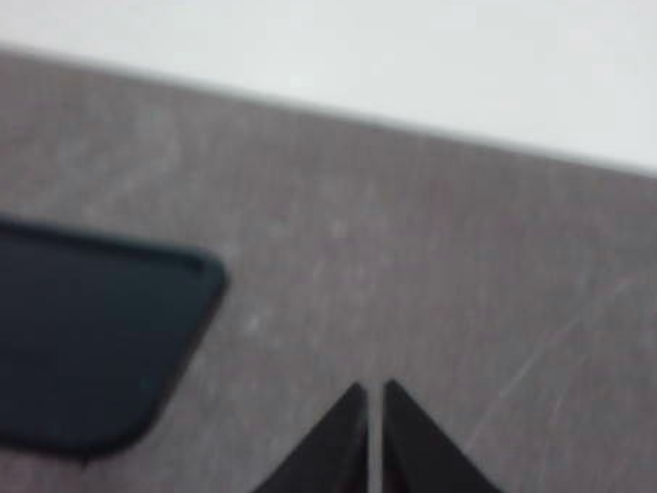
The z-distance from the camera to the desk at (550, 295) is 0.437 m.
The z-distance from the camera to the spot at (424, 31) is 0.658 m.
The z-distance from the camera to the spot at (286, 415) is 0.305 m.
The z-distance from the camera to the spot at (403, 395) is 0.114 m.
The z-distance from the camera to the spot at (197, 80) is 0.718 m.
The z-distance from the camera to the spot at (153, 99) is 0.658 m.
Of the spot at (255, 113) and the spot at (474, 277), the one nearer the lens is the spot at (474, 277).
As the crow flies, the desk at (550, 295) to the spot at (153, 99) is 0.430 m.
